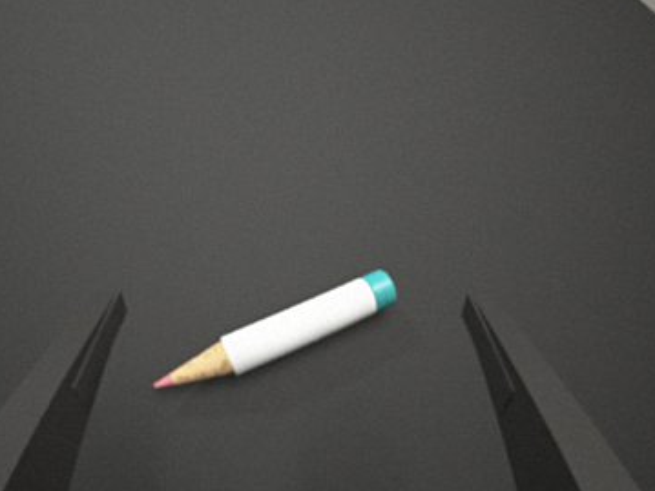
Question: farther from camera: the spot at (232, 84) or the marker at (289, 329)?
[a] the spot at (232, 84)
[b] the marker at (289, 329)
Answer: a

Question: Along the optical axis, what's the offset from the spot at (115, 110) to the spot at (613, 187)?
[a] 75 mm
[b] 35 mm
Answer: a

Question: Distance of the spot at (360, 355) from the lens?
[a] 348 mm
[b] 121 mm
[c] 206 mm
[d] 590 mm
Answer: c

